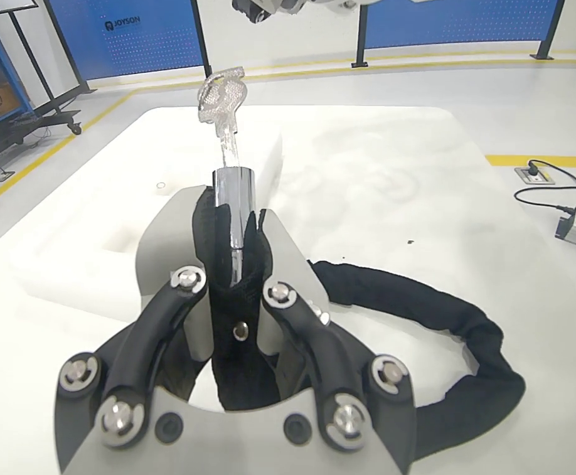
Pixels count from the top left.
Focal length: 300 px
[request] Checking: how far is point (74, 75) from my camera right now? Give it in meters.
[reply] 2.919 m
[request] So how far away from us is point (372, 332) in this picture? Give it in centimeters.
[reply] 24.6 cm
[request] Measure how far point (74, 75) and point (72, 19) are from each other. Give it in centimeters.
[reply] 60.1 cm
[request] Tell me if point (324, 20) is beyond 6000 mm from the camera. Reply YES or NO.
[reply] NO
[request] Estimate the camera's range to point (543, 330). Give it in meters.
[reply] 0.248 m
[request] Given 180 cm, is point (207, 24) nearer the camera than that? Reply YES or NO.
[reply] NO
